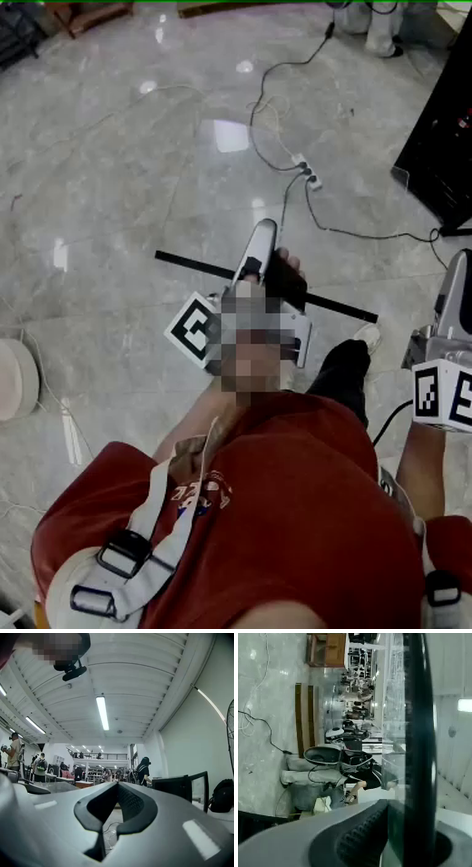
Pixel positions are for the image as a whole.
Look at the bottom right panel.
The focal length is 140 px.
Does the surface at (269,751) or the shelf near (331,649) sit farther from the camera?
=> shelf near (331,649)
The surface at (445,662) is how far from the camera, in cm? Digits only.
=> 217.6
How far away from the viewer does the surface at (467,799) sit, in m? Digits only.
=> 1.870
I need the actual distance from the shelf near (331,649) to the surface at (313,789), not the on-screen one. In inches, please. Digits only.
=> 92.4
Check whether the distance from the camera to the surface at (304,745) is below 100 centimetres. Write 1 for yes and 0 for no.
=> 0
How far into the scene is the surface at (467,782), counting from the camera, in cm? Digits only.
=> 189.7
